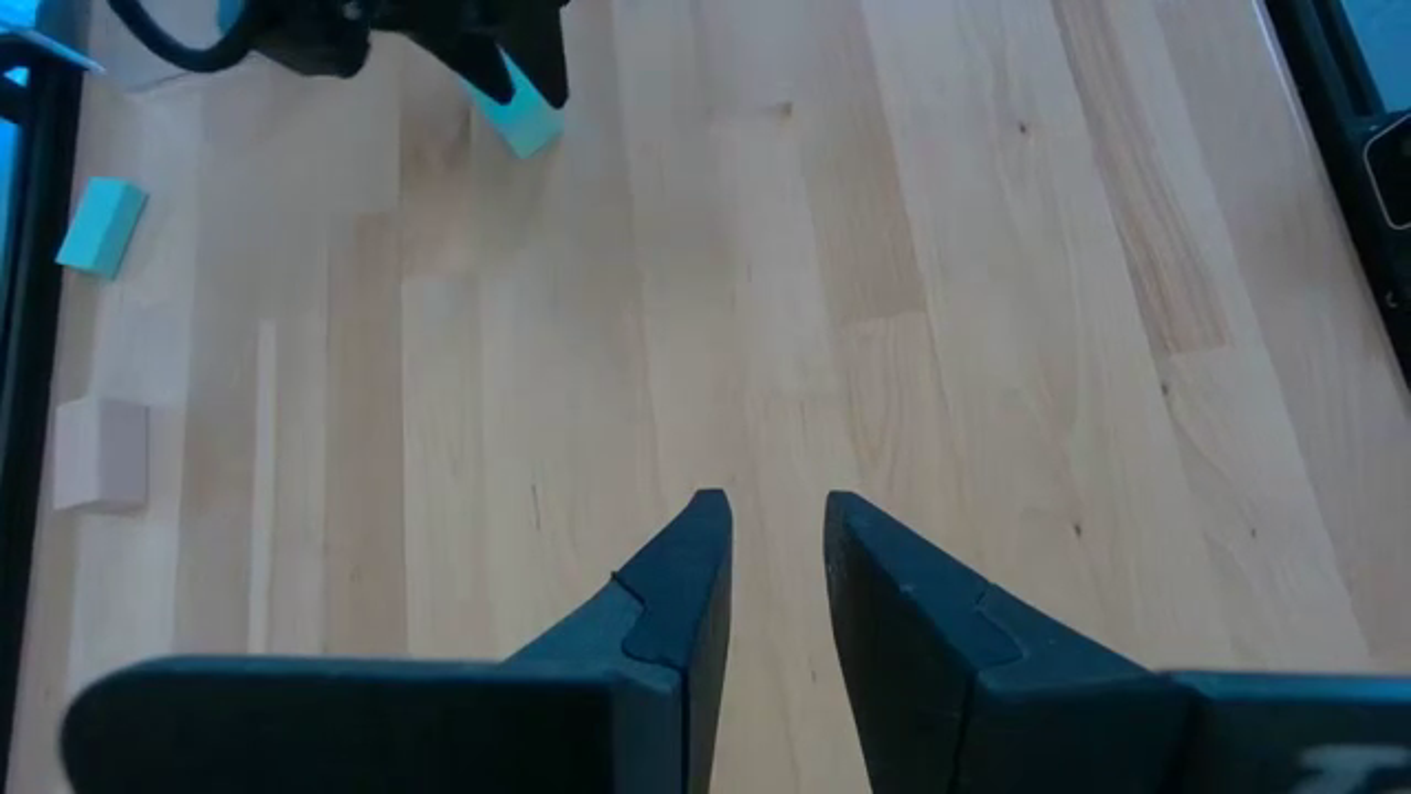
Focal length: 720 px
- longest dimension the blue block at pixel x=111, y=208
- 2.3 inches
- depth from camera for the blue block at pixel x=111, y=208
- 17.3 inches
